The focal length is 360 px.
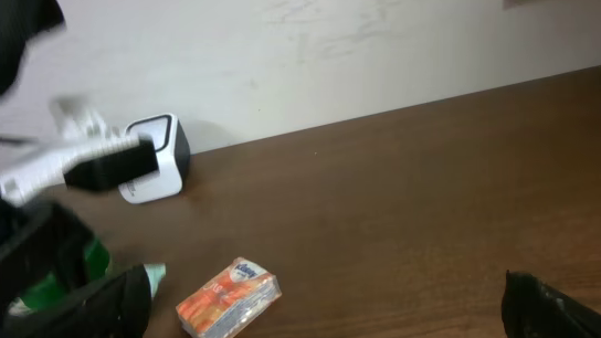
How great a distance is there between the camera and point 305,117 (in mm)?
630

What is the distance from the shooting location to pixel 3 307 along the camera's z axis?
16.4 centimetres

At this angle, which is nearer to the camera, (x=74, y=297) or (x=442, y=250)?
(x=74, y=297)

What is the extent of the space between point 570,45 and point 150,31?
27.06 inches

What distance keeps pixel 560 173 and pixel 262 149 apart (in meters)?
0.42

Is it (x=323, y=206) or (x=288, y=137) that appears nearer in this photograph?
(x=323, y=206)

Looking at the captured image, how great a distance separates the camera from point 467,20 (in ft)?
1.82

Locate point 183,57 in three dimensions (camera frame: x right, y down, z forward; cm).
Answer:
(-18.6, -17.8, 57.8)

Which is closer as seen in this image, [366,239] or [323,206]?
[366,239]

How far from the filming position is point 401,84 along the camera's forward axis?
603 mm

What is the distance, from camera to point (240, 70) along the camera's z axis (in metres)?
0.59

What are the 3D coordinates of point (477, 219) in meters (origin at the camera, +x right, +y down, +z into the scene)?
(0.175, 0.050, 0.346)

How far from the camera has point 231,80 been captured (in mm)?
597

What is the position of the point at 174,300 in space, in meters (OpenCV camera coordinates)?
(-0.121, 0.127, 0.353)

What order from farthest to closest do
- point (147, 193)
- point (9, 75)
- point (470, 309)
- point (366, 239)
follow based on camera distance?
1. point (147, 193)
2. point (366, 239)
3. point (470, 309)
4. point (9, 75)

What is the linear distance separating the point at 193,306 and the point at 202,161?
0.35m

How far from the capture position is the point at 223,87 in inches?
23.73

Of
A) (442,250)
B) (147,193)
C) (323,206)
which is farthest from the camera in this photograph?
(147,193)

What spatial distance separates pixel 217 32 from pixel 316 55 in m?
0.16

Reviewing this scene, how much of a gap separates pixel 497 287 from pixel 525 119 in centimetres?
31.3

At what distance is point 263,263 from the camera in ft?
1.21

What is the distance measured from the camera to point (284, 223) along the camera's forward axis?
0.42 m

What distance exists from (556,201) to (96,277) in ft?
1.39
